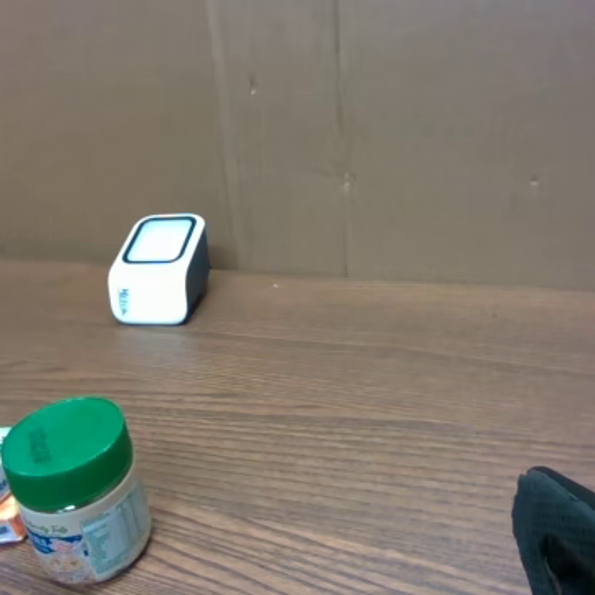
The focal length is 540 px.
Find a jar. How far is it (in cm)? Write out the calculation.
Pixel: (68, 456)
Endpoints: (20, 511), (136, 472)
Size in pixels = sqrt((136 - 20)^2 + (511 - 472)^2) = 122 px
Real size: about 5.9 cm
Distance from the camera = focal length * real size / size in pixels = 540 * 5.9 / 122 = 26.1 cm
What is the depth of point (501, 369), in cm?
44.3
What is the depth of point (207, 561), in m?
0.303
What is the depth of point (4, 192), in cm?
83.4
